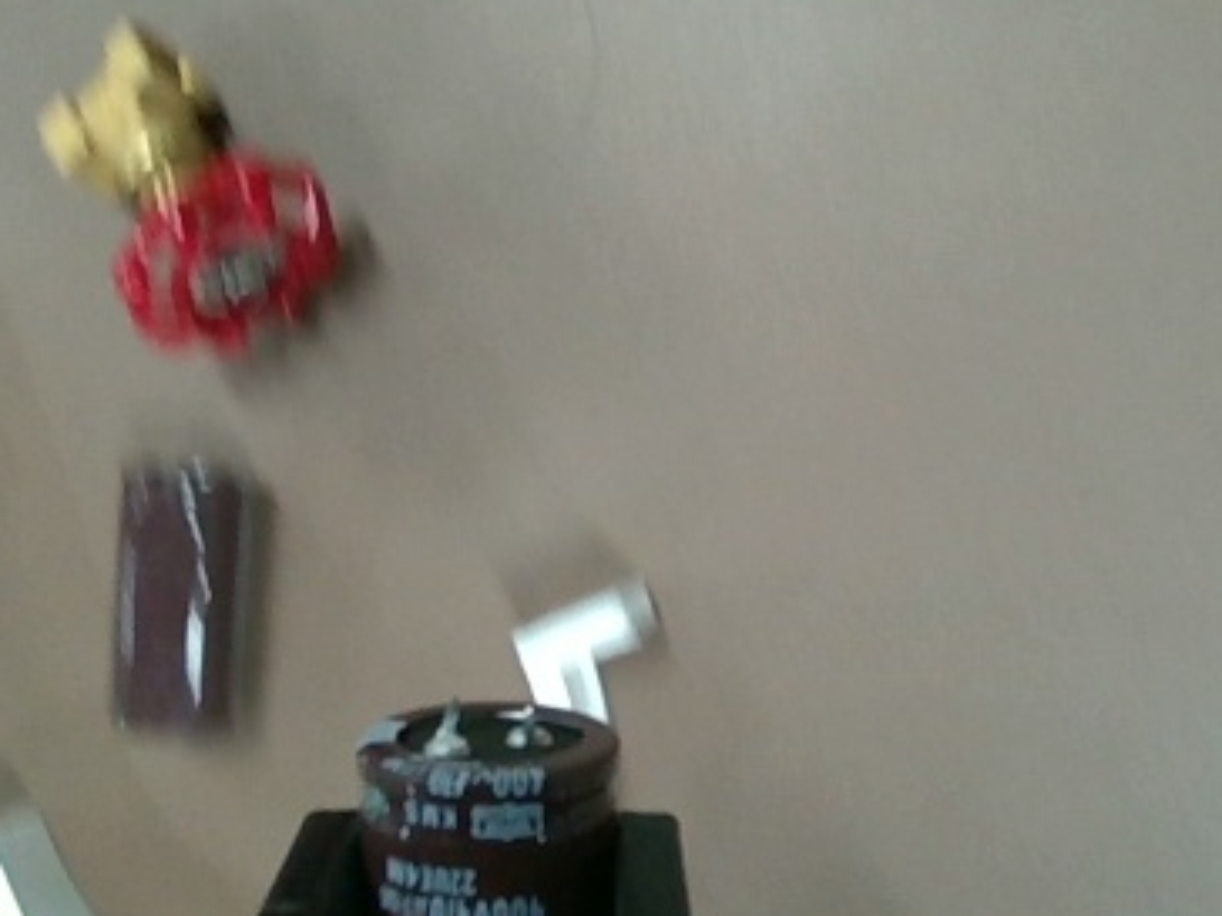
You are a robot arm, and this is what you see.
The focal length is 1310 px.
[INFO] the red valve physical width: 50 mm.
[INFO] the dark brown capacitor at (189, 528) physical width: 31 mm.
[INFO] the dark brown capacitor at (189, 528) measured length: 64 mm.
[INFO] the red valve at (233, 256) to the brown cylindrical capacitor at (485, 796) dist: 173 mm.
